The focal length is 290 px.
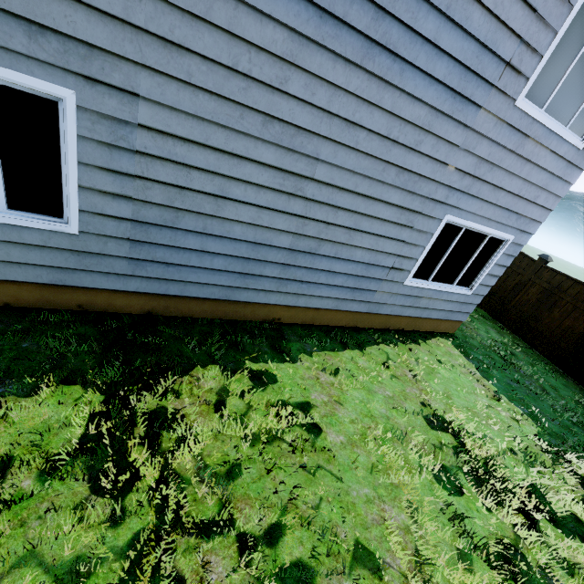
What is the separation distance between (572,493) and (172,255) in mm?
6137

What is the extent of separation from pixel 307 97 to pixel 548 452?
6.31 metres

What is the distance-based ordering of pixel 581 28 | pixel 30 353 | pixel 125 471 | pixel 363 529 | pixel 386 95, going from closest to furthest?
pixel 125 471, pixel 363 529, pixel 30 353, pixel 386 95, pixel 581 28

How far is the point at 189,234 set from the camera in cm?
367

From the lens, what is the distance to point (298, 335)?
5.04m

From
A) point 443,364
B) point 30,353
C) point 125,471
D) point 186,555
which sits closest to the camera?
point 186,555

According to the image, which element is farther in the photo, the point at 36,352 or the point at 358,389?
the point at 358,389

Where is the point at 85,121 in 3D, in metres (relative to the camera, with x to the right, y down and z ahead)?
(-1.94, -1.60, 2.74)

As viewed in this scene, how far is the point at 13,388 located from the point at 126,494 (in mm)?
1574

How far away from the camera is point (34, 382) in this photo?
292cm

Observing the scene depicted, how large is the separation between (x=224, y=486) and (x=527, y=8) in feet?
20.1

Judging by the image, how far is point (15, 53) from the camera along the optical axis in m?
2.37

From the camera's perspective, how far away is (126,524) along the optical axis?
2.27 meters

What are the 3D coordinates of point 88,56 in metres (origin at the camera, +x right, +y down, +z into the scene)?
(-1.75, -2.02, 2.50)

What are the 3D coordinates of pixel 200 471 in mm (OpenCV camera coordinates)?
(-859, 1680, 2736)

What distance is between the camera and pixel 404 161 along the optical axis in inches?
158

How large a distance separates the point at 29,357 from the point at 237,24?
3.94 metres

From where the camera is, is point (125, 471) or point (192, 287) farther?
point (192, 287)

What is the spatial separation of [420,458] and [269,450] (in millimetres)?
2010

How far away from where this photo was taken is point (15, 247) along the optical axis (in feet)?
10.4

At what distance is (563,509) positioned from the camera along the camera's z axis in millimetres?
3701

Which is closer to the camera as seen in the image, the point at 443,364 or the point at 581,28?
the point at 581,28

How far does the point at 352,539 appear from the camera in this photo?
271 cm
